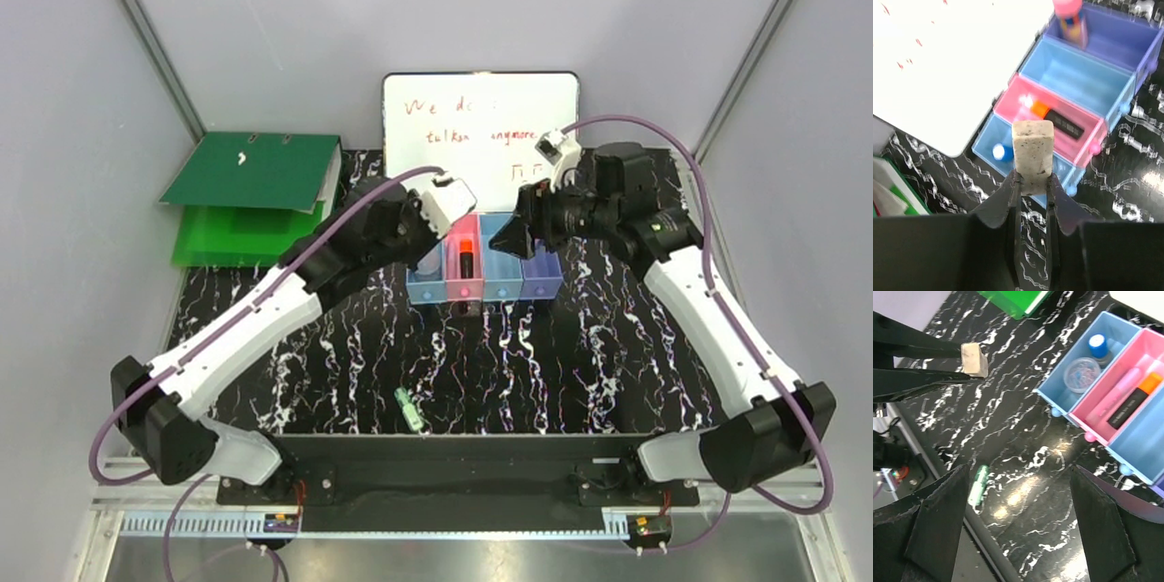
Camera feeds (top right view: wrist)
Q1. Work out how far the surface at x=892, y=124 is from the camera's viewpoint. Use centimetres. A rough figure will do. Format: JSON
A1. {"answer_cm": 44}

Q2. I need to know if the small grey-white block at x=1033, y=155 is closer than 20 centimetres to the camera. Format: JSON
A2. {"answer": true}

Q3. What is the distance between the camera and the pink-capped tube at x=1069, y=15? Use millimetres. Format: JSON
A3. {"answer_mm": 340}

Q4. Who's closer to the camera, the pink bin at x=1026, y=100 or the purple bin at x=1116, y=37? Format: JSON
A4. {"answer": "purple bin"}

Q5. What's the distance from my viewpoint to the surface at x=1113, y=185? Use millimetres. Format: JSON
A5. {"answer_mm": 367}

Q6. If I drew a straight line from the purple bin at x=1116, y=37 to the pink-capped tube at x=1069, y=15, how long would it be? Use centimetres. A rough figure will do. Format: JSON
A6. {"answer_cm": 10}

